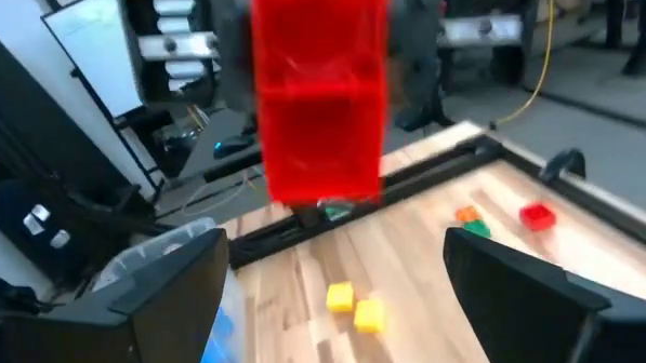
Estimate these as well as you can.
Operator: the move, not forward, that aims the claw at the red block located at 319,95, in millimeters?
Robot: 7mm to the left, 45mm up
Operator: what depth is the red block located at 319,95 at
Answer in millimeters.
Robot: About 91mm
